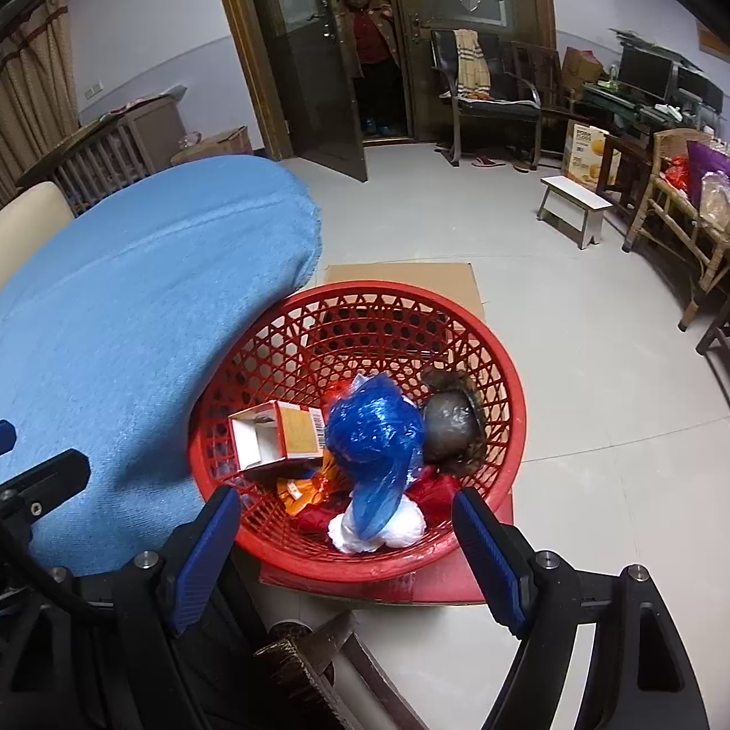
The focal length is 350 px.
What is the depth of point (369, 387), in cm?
18.9
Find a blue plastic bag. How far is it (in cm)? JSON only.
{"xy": [373, 429], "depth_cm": 16.9}
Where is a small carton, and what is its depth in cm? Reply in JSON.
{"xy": [273, 432], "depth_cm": 25.0}
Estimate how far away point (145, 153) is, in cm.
139.3
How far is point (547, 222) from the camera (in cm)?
122.0
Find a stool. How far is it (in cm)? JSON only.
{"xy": [573, 204], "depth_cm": 102.6}
